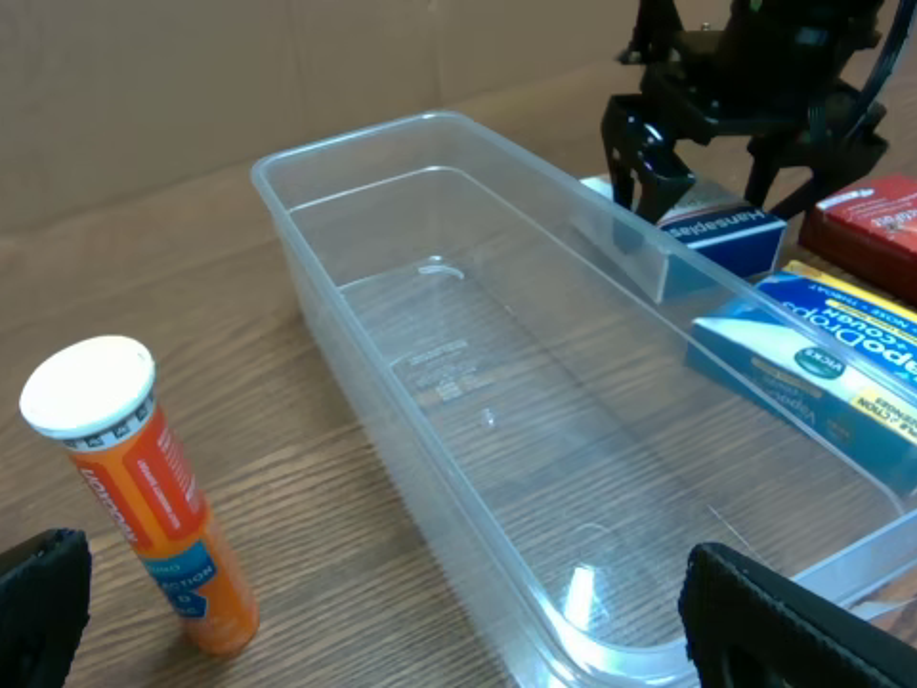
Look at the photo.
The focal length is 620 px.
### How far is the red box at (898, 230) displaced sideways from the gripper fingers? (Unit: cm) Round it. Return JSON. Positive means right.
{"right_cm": 29}

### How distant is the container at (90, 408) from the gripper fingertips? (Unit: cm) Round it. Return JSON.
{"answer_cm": 9}

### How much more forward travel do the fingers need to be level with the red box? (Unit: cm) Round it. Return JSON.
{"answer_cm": 27}

